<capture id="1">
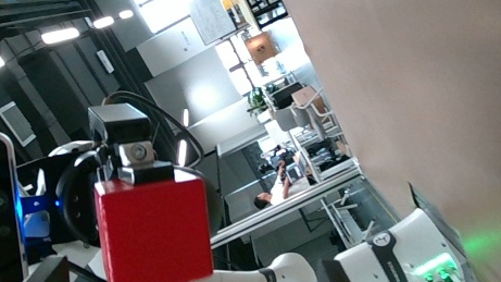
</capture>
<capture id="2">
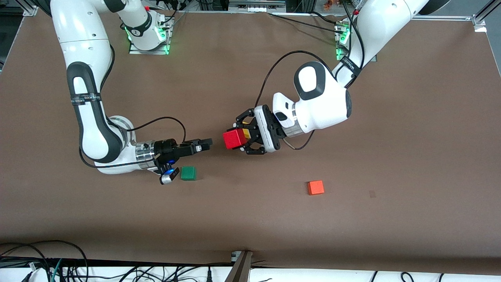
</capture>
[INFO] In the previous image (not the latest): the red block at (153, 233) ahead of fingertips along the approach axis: 0.079 m
